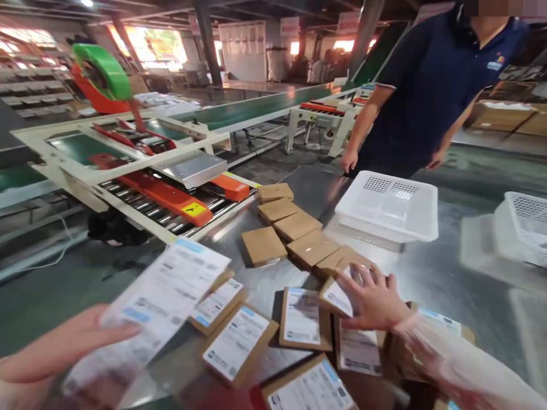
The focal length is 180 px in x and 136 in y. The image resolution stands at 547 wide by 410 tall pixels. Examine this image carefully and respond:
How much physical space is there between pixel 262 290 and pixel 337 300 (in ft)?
0.78

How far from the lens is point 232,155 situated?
119.93 inches

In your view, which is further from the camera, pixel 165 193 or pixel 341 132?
pixel 341 132

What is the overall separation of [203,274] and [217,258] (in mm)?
30

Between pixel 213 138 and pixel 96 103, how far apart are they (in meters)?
2.20

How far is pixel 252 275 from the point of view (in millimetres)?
565

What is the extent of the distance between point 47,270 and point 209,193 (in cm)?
137.3

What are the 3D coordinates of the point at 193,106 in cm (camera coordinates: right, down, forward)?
(-102.6, -165.8, 232.4)

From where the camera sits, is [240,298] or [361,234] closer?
[240,298]

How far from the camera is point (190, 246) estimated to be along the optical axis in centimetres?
23.5

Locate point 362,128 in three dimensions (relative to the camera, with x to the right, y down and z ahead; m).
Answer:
(0.430, -0.489, 0.881)

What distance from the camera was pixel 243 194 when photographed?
31.86 inches

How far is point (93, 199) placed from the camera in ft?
2.36

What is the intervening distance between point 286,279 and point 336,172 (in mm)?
1491

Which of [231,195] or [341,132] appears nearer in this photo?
[231,195]

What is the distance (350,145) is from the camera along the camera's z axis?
0.93 meters

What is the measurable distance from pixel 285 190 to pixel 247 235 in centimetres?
32.8

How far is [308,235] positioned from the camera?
2.038 ft

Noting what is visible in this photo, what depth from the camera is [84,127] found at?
762mm

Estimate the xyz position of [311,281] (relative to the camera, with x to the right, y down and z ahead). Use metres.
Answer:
(0.117, 0.314, 0.557)

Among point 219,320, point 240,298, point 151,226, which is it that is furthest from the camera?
point 151,226

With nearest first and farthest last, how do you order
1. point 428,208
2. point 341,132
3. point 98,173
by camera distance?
point 98,173, point 428,208, point 341,132

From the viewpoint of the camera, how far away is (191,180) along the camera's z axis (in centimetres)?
60.3
